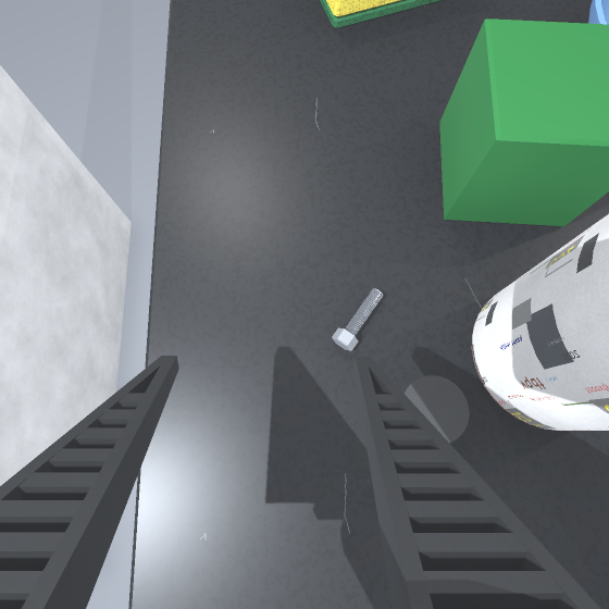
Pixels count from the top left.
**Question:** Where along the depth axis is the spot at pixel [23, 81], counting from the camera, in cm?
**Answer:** 111.8

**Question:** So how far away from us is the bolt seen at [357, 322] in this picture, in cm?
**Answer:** 17.8

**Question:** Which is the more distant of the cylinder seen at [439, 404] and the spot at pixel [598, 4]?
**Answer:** spot at pixel [598, 4]

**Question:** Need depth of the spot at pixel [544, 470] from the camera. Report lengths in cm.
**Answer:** 16.7

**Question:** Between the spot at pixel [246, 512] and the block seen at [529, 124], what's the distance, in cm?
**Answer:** 18.5

